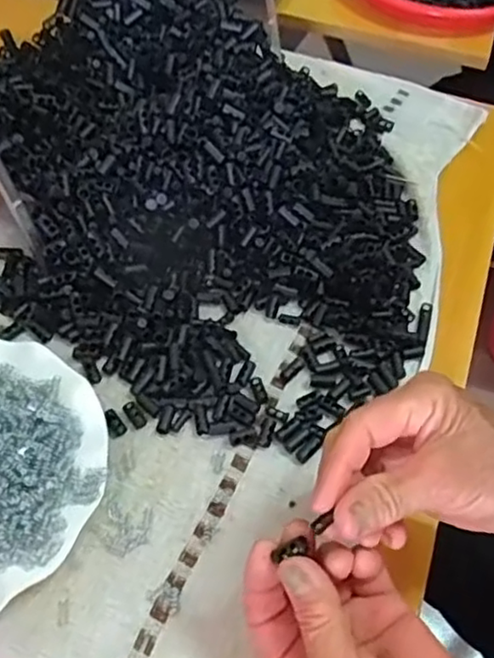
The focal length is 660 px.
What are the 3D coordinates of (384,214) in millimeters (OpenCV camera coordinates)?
(115, -94, 546)

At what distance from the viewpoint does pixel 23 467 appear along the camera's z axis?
15.55 inches

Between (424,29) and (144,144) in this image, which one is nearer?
(144,144)

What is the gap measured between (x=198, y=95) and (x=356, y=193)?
5.72 inches

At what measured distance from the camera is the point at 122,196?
0.505 meters

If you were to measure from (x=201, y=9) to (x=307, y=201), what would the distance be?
0.669 ft

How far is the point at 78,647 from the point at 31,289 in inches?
9.63

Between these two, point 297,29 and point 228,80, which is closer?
point 228,80

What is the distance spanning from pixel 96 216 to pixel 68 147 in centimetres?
7.5

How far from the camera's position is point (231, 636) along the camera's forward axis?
37.1 cm

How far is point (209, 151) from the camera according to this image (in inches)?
20.25

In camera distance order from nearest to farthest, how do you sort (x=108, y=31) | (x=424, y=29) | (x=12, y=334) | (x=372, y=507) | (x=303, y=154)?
(x=372, y=507) < (x=12, y=334) < (x=303, y=154) < (x=108, y=31) < (x=424, y=29)

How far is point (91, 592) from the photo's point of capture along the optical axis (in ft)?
1.261

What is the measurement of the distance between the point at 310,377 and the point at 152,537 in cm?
15.2

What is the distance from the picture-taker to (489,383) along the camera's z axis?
1.061 meters

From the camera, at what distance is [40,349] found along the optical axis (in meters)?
0.450

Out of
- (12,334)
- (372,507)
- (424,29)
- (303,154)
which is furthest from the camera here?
(424,29)

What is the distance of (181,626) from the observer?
1.223ft

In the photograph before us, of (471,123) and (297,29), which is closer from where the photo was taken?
(471,123)

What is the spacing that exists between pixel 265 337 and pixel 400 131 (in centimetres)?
26.1

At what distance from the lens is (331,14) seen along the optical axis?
0.743m

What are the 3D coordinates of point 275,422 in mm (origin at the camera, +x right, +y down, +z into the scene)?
(20, 64, 441)

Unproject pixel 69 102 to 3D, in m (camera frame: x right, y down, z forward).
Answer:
(-0.143, -0.183, 0.556)
